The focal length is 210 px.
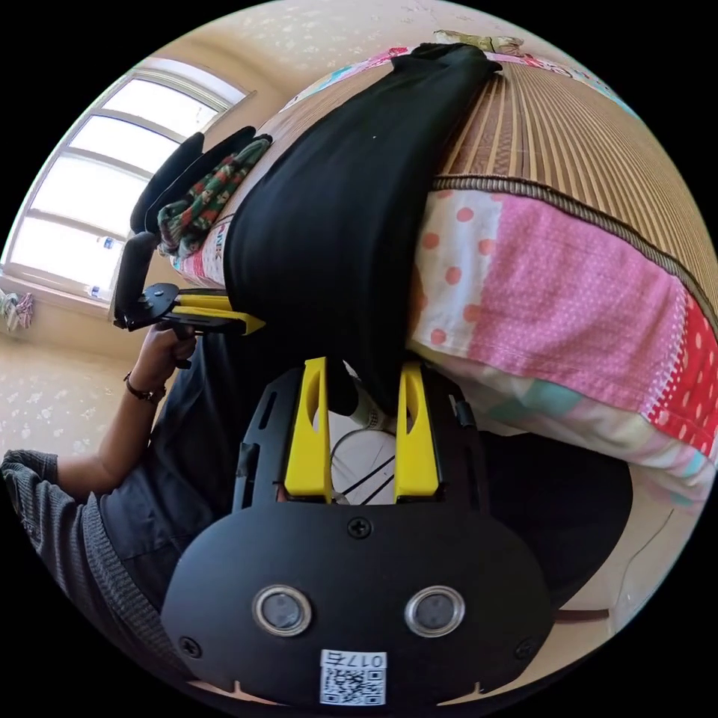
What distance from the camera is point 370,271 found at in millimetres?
98

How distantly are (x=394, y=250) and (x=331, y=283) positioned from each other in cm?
4.3

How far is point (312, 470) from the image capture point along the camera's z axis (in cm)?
6.4

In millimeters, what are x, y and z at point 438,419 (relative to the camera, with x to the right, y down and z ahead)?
(32, 22, 81)

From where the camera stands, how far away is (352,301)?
11.4cm

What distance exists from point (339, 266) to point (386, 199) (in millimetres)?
45

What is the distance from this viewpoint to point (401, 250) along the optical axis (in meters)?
0.093

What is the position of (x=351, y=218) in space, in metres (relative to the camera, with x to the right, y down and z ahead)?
(-0.005, -0.081, 0.098)

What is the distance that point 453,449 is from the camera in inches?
2.72

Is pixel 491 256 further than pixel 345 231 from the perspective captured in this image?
No

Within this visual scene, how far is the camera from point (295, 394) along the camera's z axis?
0.092m

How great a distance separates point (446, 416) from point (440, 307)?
0.051 meters

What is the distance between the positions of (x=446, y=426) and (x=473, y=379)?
0.146 feet

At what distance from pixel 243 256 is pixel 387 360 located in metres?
0.168

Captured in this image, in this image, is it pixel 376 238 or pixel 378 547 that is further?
pixel 376 238

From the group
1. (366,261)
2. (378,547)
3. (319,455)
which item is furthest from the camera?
(366,261)

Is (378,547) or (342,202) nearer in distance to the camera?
(378,547)

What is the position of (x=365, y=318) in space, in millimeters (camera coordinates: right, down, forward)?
(3, -26, 113)

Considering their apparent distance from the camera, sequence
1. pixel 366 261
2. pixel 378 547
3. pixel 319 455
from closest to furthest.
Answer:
pixel 378 547 < pixel 319 455 < pixel 366 261

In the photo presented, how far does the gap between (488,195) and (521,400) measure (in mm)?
105

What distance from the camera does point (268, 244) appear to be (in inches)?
5.55

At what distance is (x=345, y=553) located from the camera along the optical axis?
38 mm

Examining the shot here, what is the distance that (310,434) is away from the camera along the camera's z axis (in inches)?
2.96
